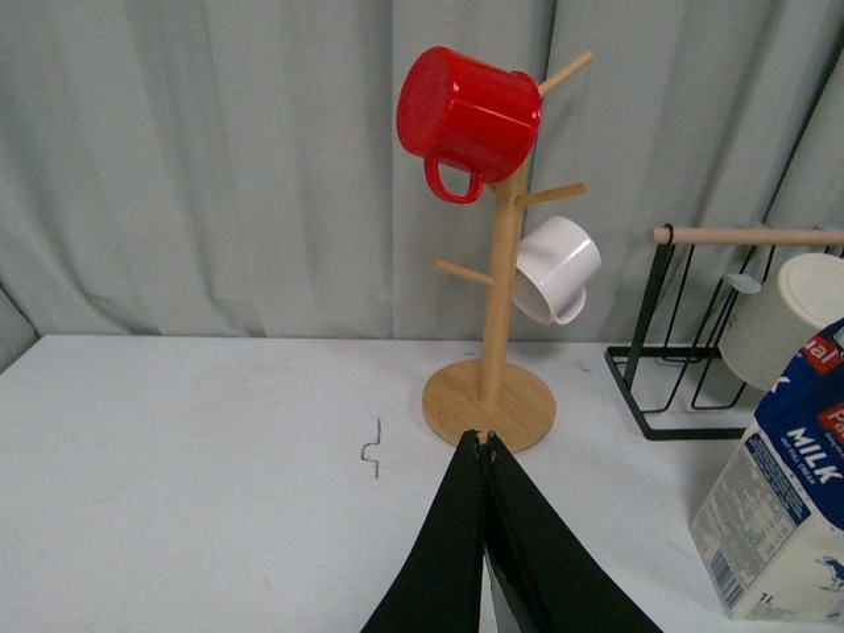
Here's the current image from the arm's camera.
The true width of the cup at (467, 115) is 0.090 metres.
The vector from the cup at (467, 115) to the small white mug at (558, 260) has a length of 0.160 metres.
